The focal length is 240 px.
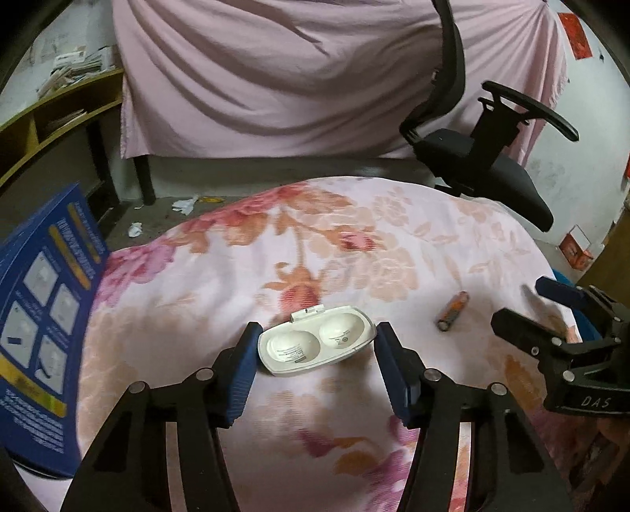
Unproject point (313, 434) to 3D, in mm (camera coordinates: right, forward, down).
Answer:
(-1, 88, 74)

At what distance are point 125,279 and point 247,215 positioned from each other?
109 millimetres

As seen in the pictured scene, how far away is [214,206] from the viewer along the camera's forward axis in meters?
1.01

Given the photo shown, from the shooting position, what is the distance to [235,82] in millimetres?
630

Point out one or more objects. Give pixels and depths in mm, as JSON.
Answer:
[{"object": "white case", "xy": [315, 345], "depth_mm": 108}, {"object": "floral table", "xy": [354, 244], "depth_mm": 172}]

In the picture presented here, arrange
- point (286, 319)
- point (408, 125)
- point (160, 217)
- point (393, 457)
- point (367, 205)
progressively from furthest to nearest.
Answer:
1. point (160, 217)
2. point (408, 125)
3. point (367, 205)
4. point (286, 319)
5. point (393, 457)

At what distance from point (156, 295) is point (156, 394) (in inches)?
3.24

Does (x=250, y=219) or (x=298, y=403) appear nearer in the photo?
(x=298, y=403)

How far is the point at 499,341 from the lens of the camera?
134 millimetres

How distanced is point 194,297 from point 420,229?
0.594 ft

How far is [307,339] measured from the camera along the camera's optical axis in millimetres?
111

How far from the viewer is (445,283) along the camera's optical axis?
0.551 ft

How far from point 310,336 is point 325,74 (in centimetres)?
86.8

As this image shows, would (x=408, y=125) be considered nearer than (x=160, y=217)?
Yes

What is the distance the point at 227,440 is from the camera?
82 millimetres

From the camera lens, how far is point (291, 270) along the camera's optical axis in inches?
6.04

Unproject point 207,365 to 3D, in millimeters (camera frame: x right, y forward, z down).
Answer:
(-53, 103, 49)

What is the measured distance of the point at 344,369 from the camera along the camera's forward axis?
4.49 inches
